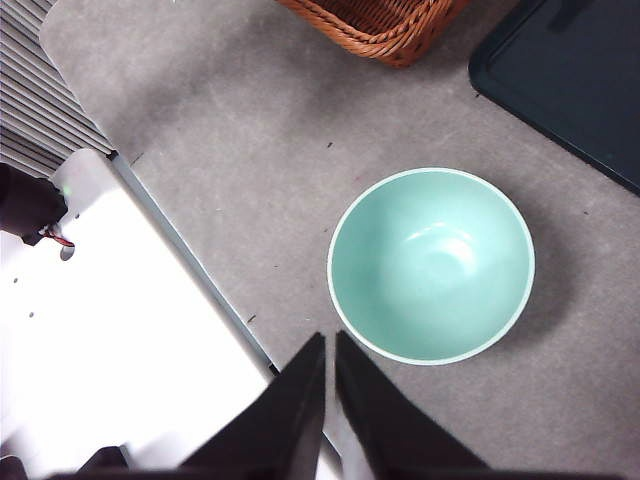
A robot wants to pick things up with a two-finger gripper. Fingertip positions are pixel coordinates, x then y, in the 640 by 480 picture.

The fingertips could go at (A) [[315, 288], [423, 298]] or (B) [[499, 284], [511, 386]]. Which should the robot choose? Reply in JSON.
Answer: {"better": "A", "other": "slips"}

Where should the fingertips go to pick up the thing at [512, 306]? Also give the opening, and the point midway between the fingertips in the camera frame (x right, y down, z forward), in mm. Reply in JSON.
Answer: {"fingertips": [[457, 252], [528, 211]], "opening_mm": 49, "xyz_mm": [102, -4, 280]}

